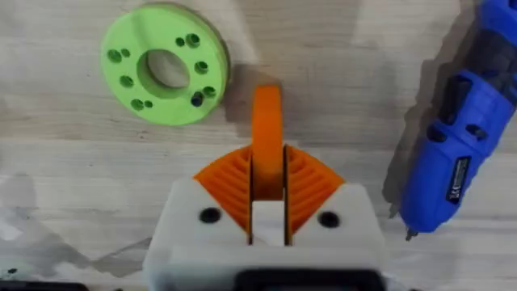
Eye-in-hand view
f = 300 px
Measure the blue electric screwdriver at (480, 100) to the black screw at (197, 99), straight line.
19.7 cm

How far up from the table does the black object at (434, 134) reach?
3.5 cm

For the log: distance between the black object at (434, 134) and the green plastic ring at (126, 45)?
23.5 cm

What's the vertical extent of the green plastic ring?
2.6 cm

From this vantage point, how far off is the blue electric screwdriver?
20.2 cm

